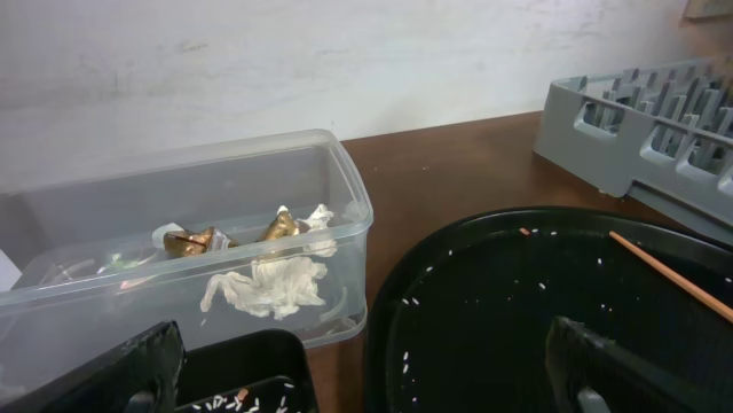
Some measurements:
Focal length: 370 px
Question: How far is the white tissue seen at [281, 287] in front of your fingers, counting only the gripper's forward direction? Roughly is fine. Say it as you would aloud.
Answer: fifteen centimetres

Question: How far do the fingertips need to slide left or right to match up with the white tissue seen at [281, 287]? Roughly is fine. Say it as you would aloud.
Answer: left by six centimetres

